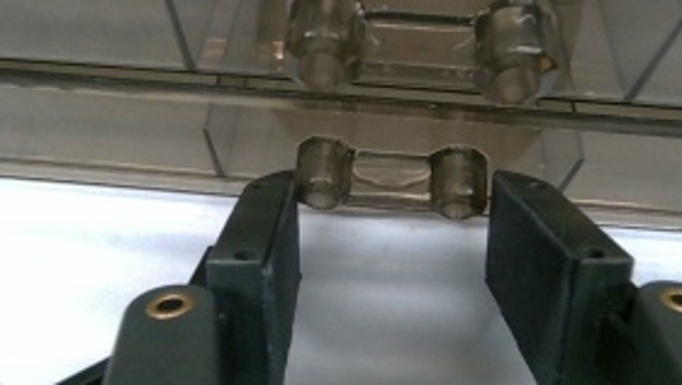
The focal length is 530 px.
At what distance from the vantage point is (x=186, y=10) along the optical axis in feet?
0.245

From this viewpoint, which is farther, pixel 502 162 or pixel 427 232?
pixel 427 232

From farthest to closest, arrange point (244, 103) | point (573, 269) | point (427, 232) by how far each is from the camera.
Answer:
point (427, 232), point (244, 103), point (573, 269)

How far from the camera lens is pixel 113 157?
11.1 centimetres

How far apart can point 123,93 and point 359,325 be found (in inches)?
2.42

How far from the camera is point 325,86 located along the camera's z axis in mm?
66

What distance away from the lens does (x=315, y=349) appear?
10.3 centimetres

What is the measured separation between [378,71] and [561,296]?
39 mm

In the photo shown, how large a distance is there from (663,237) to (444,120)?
0.067 metres

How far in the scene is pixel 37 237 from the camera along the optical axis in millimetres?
115

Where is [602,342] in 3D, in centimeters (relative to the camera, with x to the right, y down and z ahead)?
(3.2, 1.9, 6.5)

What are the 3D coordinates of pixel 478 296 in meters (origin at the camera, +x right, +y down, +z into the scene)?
(0.028, 0.021, 0.108)

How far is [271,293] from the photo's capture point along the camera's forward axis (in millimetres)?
65

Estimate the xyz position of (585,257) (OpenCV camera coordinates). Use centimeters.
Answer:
(2.9, 0.8, 6.3)

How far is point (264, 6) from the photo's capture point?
2.85 inches

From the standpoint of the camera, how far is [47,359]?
0.102 meters

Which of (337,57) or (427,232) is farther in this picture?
(427,232)

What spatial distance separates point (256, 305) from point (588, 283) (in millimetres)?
40

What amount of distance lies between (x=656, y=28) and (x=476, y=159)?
32mm

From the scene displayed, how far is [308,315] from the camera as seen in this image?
10.6cm

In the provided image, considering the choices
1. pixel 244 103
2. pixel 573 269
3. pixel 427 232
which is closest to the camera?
pixel 573 269

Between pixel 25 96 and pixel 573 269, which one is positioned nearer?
pixel 573 269

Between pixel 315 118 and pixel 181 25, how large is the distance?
0.96 inches
